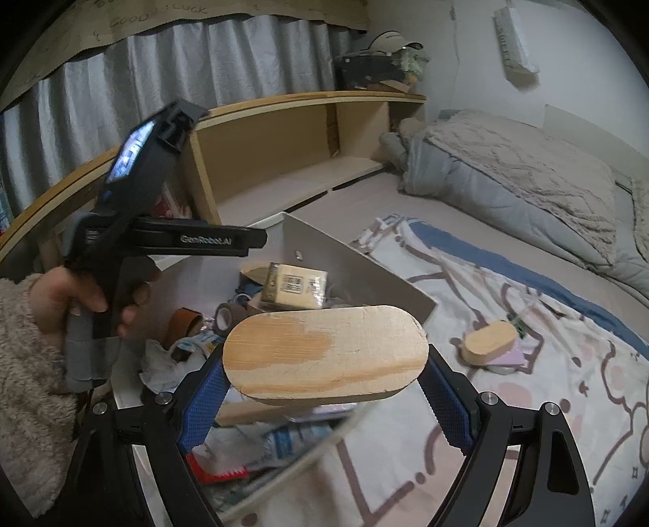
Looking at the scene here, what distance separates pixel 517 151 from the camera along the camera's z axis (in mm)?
505

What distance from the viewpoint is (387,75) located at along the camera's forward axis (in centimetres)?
73.6

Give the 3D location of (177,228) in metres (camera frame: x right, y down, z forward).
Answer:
(-0.090, -0.031, 0.130)

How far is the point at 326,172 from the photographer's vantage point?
0.82 m

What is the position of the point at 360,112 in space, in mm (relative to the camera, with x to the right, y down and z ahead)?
(133, -646, 814)

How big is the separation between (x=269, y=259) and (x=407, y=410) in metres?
0.30

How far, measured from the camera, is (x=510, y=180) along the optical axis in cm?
51.7

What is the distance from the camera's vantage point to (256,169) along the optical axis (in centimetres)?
77.6

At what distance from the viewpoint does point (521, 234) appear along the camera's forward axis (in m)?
0.51

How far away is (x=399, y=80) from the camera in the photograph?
2.384 feet

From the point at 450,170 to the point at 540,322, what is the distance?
0.48 metres

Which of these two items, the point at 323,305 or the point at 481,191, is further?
the point at 481,191

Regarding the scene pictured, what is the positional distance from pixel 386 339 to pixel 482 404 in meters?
0.05

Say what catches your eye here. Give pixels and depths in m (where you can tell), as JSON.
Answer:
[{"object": "patterned sheet", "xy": [528, 397]}, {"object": "rounded wooden board", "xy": [324, 353], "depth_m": 0.094}]

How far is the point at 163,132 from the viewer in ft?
0.36

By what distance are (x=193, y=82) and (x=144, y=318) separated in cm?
72.8

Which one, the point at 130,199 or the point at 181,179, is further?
the point at 181,179

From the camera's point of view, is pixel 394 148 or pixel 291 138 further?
pixel 291 138
